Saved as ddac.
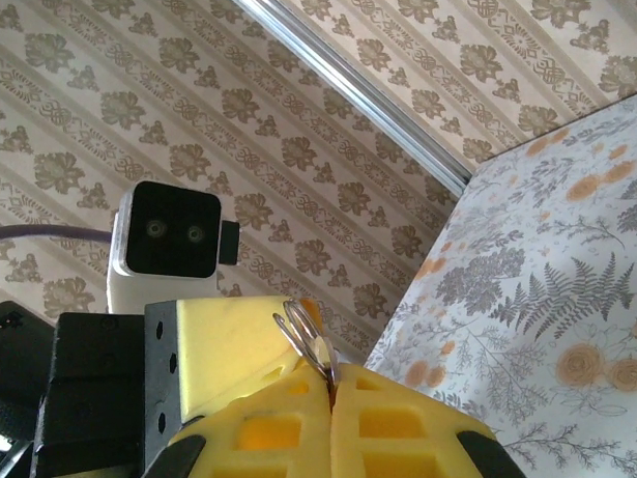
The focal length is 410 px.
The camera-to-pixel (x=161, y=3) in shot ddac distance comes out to 0.713 meters.
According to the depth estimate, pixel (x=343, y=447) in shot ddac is 0.061 meters from the camera.
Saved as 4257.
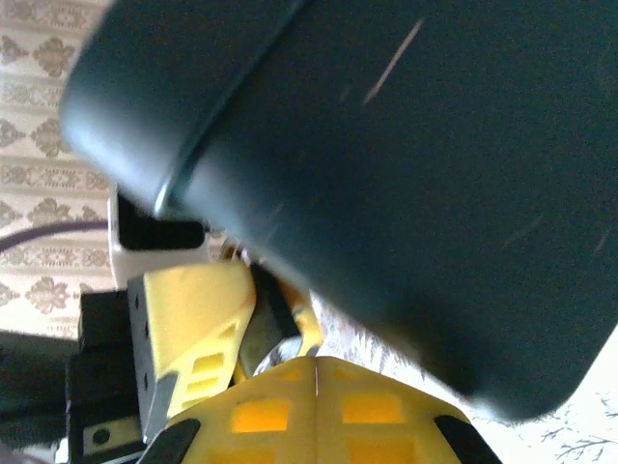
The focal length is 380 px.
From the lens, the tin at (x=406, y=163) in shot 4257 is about 0.051 meters away.
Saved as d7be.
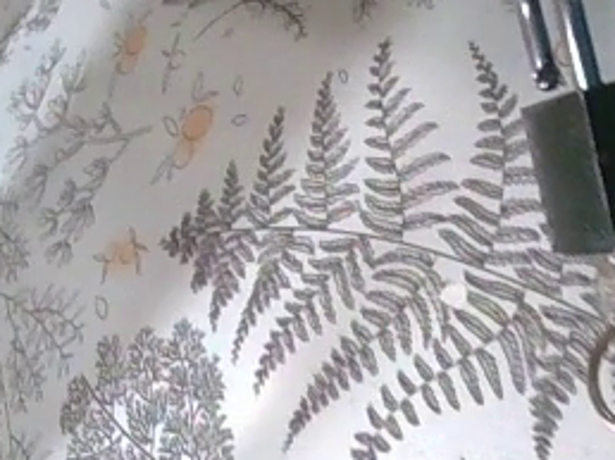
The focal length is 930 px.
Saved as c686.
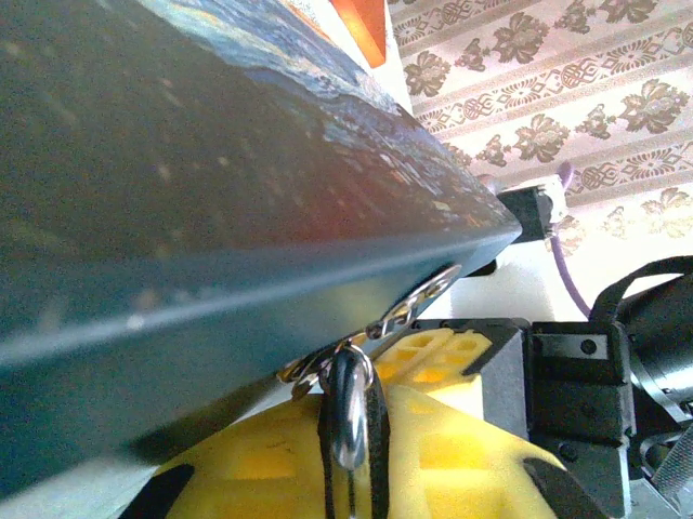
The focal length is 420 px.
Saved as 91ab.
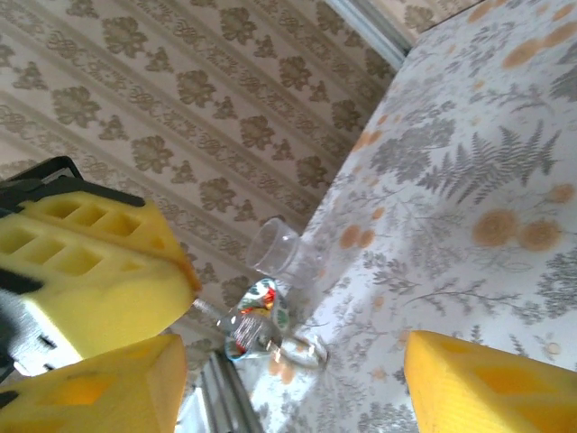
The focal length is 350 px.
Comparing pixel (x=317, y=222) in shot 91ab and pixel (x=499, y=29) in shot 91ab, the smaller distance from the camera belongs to pixel (x=499, y=29) in shot 91ab.
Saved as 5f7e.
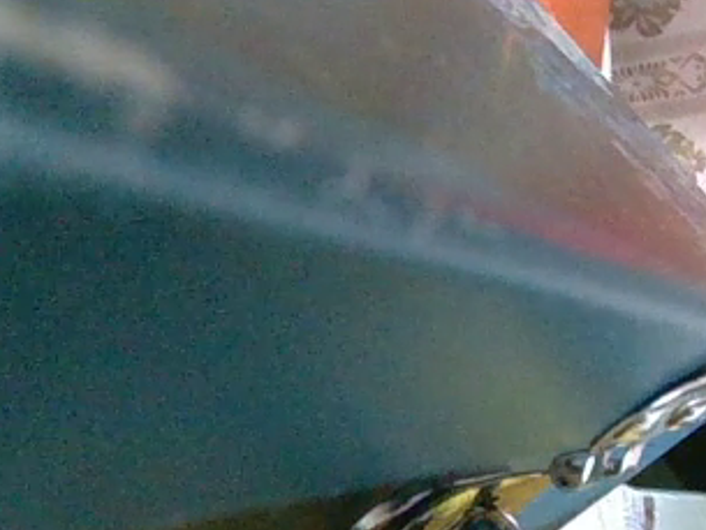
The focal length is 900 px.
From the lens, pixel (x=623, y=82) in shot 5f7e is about 0.705 meters away.
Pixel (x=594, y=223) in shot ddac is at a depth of 0.424 meters.
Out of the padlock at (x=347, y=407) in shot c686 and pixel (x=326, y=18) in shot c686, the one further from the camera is pixel (x=326, y=18) in shot c686.
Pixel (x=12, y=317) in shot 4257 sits 0.665 meters from the camera.
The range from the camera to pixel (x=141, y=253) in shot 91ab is 0.102 meters.
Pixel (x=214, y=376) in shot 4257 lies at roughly 0.122 meters from the camera.
